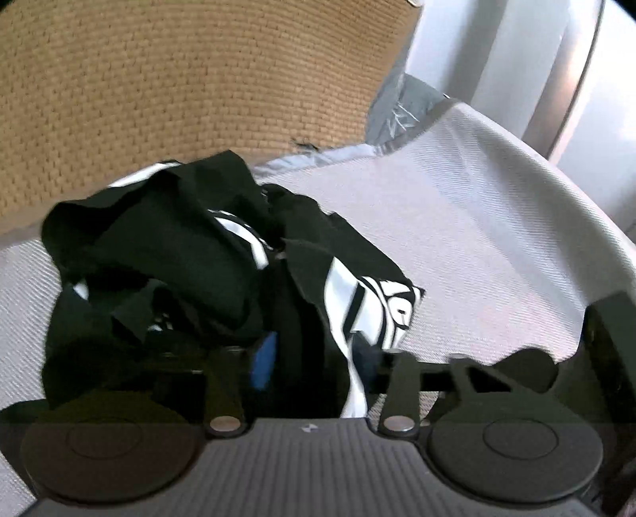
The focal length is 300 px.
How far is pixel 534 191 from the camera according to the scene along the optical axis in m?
0.40

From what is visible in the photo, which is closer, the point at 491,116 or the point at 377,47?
the point at 377,47

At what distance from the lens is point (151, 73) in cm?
26.2

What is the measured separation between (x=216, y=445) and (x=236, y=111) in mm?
409

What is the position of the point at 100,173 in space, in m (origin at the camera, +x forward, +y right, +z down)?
(0.291, -0.268, -0.116)

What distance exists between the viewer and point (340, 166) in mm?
449

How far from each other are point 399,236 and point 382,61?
1.205ft

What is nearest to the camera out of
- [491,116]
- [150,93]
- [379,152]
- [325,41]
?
[150,93]

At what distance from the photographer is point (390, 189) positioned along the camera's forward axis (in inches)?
17.28

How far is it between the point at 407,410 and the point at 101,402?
0.259ft

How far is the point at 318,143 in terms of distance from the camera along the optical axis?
0.46m

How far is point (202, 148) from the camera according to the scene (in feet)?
1.19

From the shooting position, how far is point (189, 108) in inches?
12.67

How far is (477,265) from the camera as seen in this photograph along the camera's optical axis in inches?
14.18

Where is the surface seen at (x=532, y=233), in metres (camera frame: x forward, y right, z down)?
(0.407, 0.384, -0.055)

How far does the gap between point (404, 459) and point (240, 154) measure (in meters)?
0.42

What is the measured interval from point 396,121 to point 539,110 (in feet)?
1.62

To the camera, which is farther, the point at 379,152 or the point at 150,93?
the point at 379,152

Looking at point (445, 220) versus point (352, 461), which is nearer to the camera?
point (352, 461)

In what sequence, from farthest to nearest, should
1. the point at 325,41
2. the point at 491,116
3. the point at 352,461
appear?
the point at 491,116
the point at 325,41
the point at 352,461

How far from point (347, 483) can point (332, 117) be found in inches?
19.89

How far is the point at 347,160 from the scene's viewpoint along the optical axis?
1.533 feet

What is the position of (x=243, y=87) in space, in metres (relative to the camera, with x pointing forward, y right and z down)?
(0.347, -0.095, -0.245)
